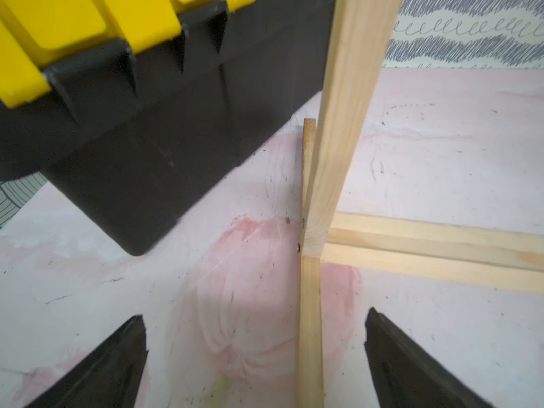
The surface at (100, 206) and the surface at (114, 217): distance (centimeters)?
1.3 cm

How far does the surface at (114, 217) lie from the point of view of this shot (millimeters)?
129 mm

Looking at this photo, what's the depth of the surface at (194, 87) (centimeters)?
12.2 cm

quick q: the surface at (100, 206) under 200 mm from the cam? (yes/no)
yes

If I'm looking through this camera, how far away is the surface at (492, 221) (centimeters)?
18.6 cm

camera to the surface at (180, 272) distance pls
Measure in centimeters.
16.2 cm

